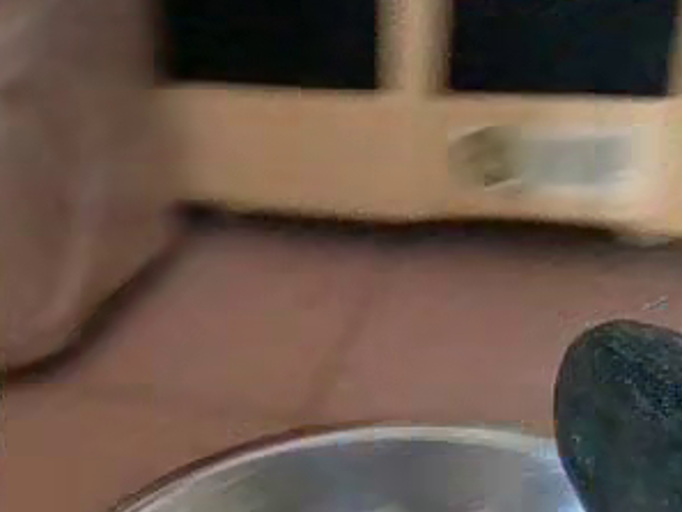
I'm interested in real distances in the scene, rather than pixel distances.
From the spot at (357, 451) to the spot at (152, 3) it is 18.3 cm.
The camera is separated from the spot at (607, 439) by 9.5 cm.
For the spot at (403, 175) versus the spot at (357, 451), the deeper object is the spot at (403, 175).
